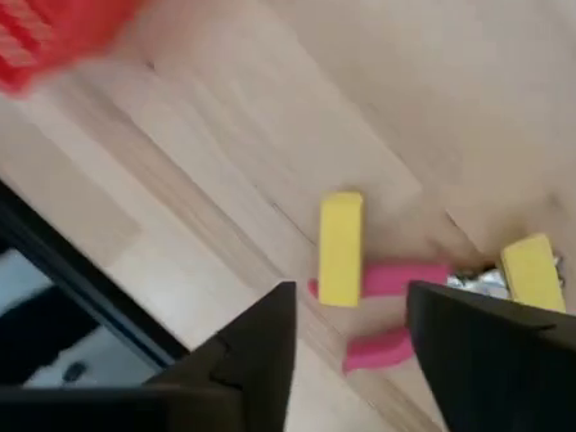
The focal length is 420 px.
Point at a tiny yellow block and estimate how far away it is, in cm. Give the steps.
Position in the image: (340, 232)
Opposite edges: (339, 306), (342, 192)
Apparent size = sqrt((342 - 339)**2 + (306 - 192)**2) = 114 px
Physical size ~ 5.9 cm
Depth = focal length * physical size / apparent size = 420 * 5.9 / 114 = 21.7 cm
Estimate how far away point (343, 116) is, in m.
0.207
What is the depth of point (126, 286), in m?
0.260
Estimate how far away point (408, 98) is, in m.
0.200
